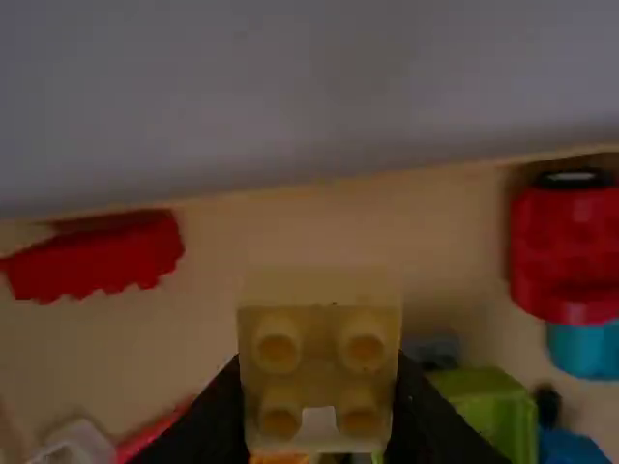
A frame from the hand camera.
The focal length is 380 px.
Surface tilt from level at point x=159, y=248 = 88 deg
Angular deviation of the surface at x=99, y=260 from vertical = 86 deg
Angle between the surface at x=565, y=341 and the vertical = 17 deg
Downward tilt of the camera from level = 74 deg
